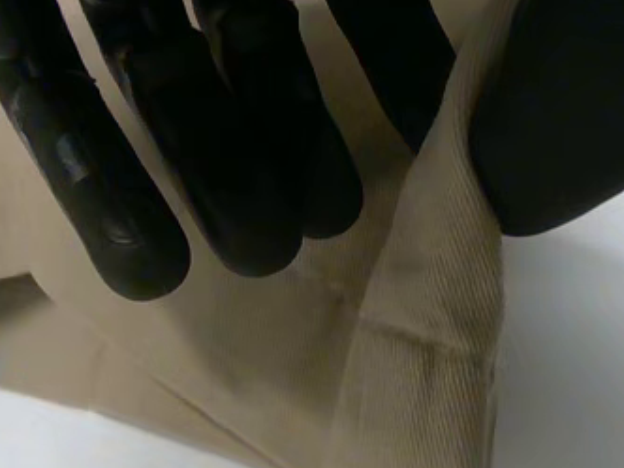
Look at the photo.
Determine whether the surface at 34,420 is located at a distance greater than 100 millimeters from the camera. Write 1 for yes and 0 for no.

1

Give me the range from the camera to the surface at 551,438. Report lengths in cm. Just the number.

14.4

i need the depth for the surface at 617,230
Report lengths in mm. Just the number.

155

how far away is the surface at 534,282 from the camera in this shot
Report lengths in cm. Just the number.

15.7

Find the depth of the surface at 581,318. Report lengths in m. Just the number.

0.151

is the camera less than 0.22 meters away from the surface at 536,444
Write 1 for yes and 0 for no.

1

